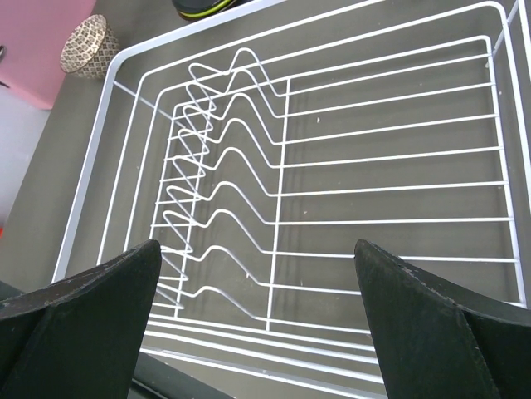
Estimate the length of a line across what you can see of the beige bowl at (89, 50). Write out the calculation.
True size: about 10.0 cm
Edges: (76, 75), (106, 22)
Apparent size = sqrt((106 - 76)^2 + (75 - 22)^2) = 61 px
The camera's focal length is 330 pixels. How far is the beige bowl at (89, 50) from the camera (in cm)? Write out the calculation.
Depth = focal length * true size / apparent size = 330 * 10.0 / 61 = 54.1 cm
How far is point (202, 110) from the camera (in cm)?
41.2
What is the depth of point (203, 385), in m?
0.33
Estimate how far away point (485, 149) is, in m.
0.27
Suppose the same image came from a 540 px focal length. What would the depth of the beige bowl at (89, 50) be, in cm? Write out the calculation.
Depth = focal length * true size / apparent size = 540 * 10.0 / 61 = 88.5 cm
